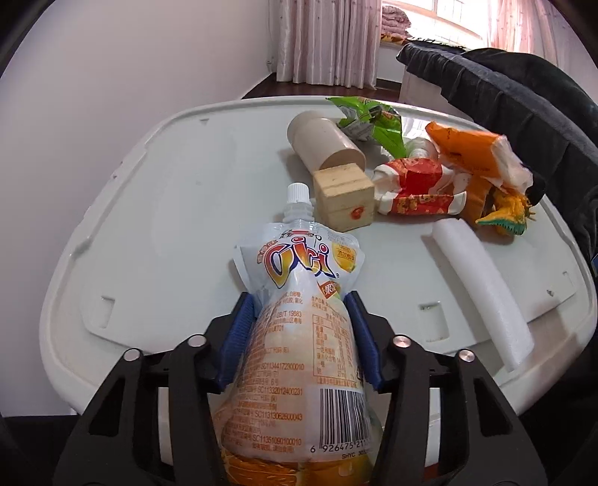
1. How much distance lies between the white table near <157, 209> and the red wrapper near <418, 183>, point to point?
22.8 cm
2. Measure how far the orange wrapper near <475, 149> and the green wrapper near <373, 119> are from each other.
9.9 cm
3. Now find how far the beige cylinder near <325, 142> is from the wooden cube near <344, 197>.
5.9 cm
